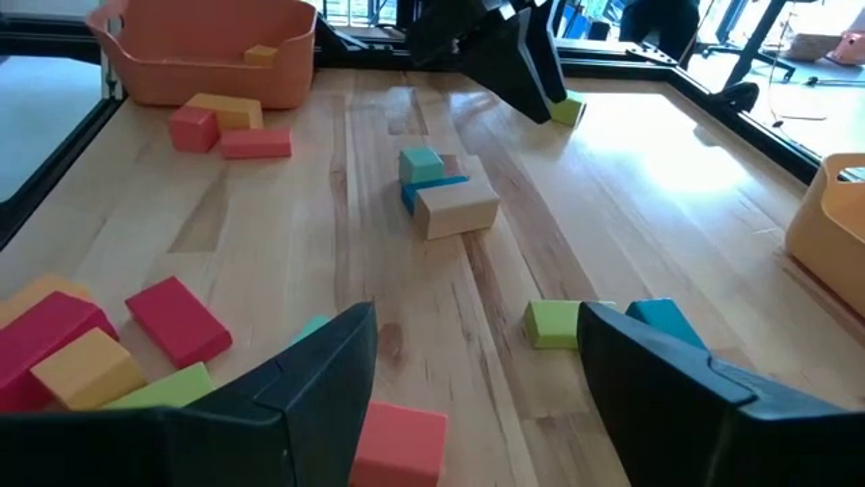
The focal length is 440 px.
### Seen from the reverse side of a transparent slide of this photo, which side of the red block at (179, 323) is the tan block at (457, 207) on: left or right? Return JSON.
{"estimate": "left"}

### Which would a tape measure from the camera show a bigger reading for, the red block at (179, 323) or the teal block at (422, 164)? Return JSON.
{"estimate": "the teal block"}

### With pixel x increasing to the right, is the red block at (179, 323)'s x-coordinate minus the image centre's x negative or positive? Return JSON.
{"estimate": "negative"}

